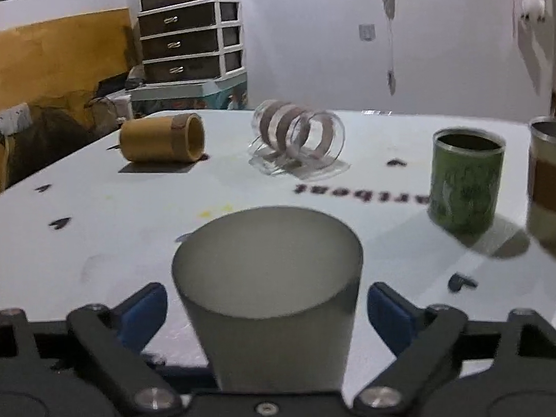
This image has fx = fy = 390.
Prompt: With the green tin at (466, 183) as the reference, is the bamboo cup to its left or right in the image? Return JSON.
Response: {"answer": "left"}

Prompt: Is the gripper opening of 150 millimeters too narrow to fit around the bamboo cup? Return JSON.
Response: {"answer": false}

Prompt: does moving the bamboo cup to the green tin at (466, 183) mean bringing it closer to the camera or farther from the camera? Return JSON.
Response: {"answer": "closer"}

